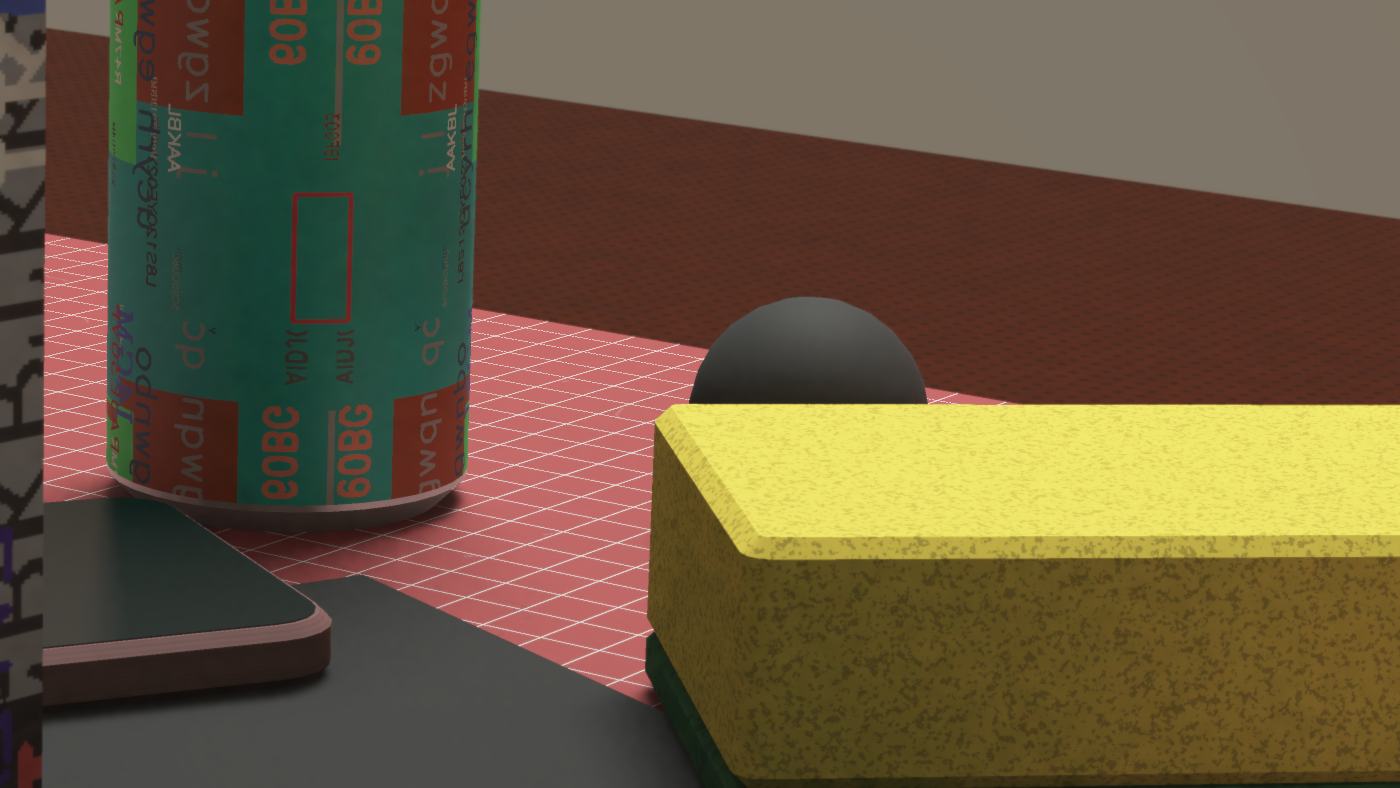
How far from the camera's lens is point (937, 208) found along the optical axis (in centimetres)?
503.7

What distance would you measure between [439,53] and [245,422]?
2.31 inches

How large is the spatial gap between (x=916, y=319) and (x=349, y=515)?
381.0cm

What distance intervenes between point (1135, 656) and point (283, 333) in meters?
0.162

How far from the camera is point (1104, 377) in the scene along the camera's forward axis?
4.143m

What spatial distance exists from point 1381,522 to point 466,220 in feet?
0.561

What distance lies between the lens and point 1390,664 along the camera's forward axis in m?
0.465

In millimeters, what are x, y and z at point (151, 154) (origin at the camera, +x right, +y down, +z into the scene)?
(-77, -34, 577)

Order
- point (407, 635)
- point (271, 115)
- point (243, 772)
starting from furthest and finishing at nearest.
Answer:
point (271, 115)
point (407, 635)
point (243, 772)

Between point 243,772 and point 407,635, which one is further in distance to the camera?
point 407,635

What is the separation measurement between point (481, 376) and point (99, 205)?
4.201 meters

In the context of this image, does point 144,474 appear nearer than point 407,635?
No

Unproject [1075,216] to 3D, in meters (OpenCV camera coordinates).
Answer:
(0.460, -0.217, 5.022)

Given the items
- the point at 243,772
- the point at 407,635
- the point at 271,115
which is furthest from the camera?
the point at 271,115

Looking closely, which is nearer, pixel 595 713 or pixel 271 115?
pixel 595 713

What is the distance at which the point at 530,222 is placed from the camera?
15.868ft

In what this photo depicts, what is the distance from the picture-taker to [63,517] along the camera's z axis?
0.552 m

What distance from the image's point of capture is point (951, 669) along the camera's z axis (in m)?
0.456

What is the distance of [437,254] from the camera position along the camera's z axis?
0.585m

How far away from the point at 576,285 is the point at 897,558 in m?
4.039

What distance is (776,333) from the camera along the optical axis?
1.908 ft

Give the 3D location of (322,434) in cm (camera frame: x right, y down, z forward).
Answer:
(-5.3, 0.6, 58.0)

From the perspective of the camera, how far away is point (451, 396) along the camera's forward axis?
594 millimetres
